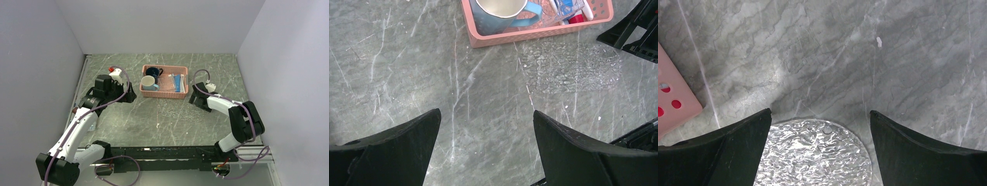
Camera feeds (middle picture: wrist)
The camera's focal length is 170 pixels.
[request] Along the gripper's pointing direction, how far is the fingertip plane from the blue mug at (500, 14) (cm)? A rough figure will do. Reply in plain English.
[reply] The blue mug at (500, 14): 16 cm.
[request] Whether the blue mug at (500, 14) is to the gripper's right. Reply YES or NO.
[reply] YES
